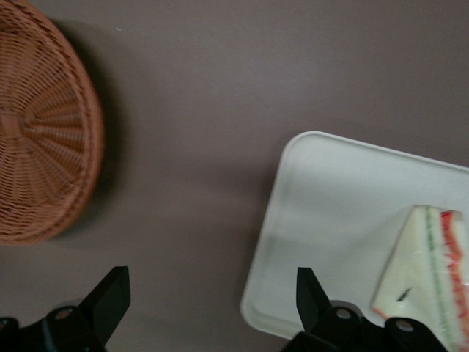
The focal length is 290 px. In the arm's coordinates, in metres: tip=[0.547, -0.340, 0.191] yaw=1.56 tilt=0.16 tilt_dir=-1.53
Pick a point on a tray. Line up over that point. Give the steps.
Tray: at (308, 220)
Spot straight below the gripper: (250, 195)
Error right in the picture ≈ 0.070 m
Error up in the picture ≈ -0.028 m
Picture right, in the arm's axes = (cos(yaw), sin(yaw)) = (cos(1.56), sin(1.56)) = (0.011, 1.000)
Picture up, in the arm's axes = (-sin(yaw), cos(yaw)) = (-1.000, 0.011)
Move = error right × picture right + error up × picture up = 0.070 × (0.011, 1.000) + (-0.028) × (-1.000, 0.011) = (0.029, 0.070) m
New position = tip + move = (0.547, -0.340) + (0.029, 0.070) = (0.576, -0.270) m
Distance to move = √(0.029² + 0.070²) = 0.076 m
Lined up already (within 0.02 m)? 0.076 ≥ 0.02, so no
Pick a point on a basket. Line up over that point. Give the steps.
Basket: at (44, 147)
Spot straight below the gripper: (250, 195)
Error right in the picture ≈ -0.263 m
Error up in the picture ≈ 0.061 m
Picture right, in the arm's axes = (cos(yaw), sin(yaw)) = (cos(1.56), sin(1.56)) = (0.011, 1.000)
Picture up, in the arm's axes = (-sin(yaw), cos(yaw)) = (-1.000, 0.011)
Move = error right × picture right + error up × picture up = -0.263 × (0.011, 1.000) + 0.061 × (-1.000, 0.011) = (-0.064, -0.262) m
New position = tip + move = (0.547, -0.340) + (-0.064, -0.262) = (0.483, -0.602) m
Distance to move = √((-0.064)² + (-0.262)²) = 0.270 m
Lined up already (within 0.02 m)? 0.270 ≥ 0.02, so no
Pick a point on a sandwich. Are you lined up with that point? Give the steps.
Sandwich: at (425, 279)
Spot straight below the gripper: (250, 195)
Error right in the picture ≈ 0.187 m
Error up in the picture ≈ -0.074 m
Picture right, in the arm's axes = (cos(yaw), sin(yaw)) = (cos(1.56), sin(1.56)) = (0.011, 1.000)
Picture up, in the arm's axes = (-sin(yaw), cos(yaw)) = (-1.000, 0.011)
Move = error right × picture right + error up × picture up = 0.187 × (0.011, 1.000) + (-0.074) × (-1.000, 0.011) = (0.076, 0.186) m
New position = tip + move = (0.547, -0.340) + (0.076, 0.186) = (0.623, -0.154) m
Distance to move = √(0.076² + 0.186²) = 0.201 m
Lined up (within 0.02 m)? 0.201 ≥ 0.02, so no
